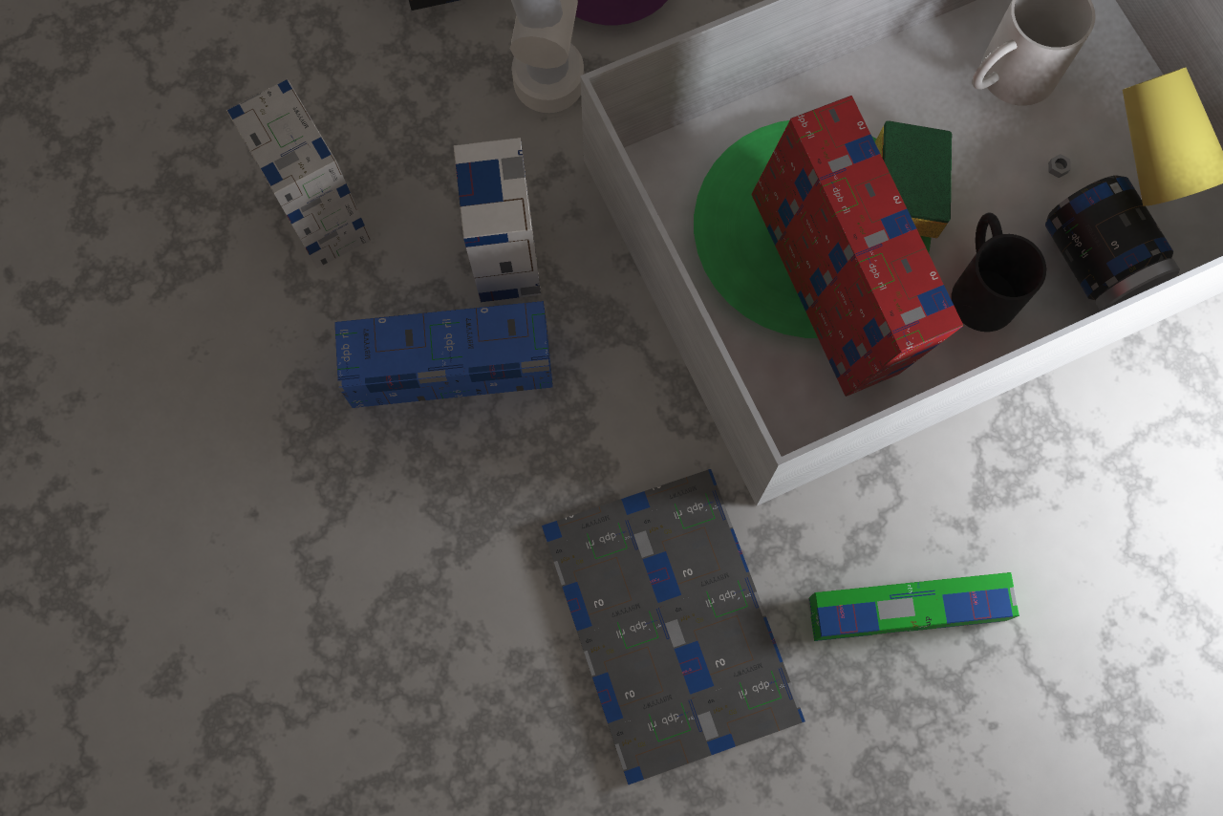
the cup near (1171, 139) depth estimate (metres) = 1.20
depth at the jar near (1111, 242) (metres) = 1.24
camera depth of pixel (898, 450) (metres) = 1.27
